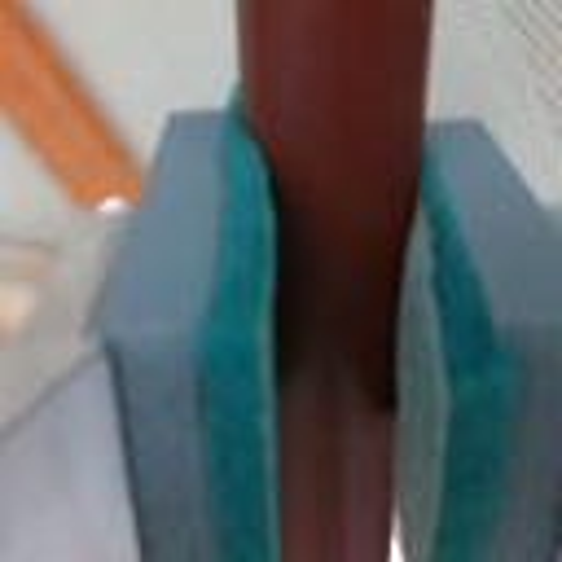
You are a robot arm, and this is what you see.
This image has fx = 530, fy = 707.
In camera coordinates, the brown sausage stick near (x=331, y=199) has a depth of 7.5cm.
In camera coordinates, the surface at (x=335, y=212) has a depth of 7.6cm.
